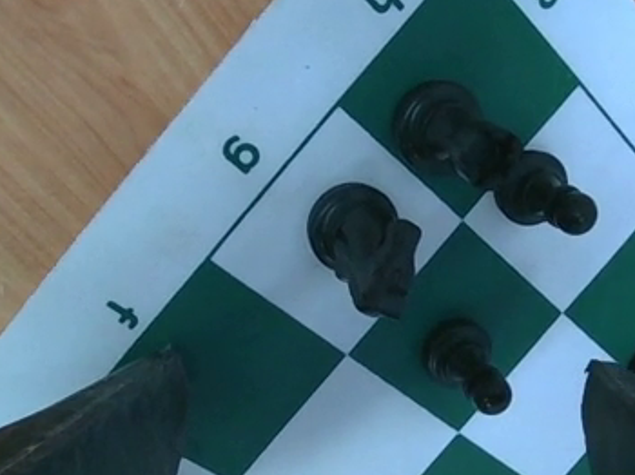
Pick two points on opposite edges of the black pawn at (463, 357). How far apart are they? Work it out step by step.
Real size ≈ 2.1 cm
Edges: (430, 333), (510, 390)
Size in the image = √((510 − 430)² + (390 − 333)²) = 98 px
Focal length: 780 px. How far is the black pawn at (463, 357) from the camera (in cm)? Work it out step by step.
Depth = focal length × real size / size in the image = 780 × 2.1 / 98 = 16.7 cm
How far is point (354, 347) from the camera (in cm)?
16.4
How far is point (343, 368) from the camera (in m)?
0.165
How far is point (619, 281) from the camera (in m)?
0.184
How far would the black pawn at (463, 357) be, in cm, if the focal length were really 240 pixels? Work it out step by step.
Depth = focal length × real size / size in the image = 240 × 2.1 / 98 = 5.1 cm
